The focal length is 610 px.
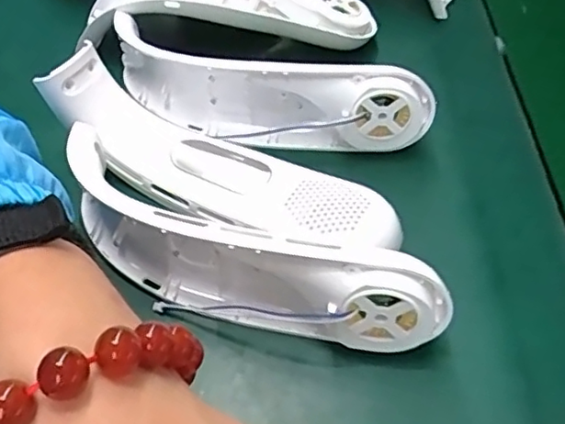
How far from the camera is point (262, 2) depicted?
405 mm

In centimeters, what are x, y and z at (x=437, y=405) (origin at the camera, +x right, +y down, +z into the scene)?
(6.5, 8.1, 27.3)

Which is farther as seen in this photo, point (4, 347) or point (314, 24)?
point (314, 24)

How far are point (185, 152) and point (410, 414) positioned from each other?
6.89 inches

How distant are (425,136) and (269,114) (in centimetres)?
9.1

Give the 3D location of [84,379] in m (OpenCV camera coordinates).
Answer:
(-0.056, 0.047, 0.172)

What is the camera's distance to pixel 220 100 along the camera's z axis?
361 mm

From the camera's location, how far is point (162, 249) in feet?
0.979

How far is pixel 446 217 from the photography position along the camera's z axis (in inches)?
13.14

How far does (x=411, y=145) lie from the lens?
353mm

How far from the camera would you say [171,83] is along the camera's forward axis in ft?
1.193

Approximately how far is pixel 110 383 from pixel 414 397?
5.75 inches

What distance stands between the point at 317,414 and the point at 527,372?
0.091 meters

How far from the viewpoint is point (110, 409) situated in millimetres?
174

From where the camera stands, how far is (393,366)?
11.06 inches

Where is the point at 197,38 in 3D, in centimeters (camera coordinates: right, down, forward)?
(-5.9, -12.0, 41.0)

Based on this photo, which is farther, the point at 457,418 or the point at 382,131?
the point at 382,131

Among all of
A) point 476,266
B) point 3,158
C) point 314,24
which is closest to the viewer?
point 3,158

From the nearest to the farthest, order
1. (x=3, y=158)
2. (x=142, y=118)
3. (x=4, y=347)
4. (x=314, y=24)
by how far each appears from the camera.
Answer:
(x=4, y=347), (x=3, y=158), (x=142, y=118), (x=314, y=24)

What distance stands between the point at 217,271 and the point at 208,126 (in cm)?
10.4

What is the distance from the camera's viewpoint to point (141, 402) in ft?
0.587

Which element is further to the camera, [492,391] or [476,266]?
[476,266]

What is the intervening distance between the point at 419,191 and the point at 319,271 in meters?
0.111
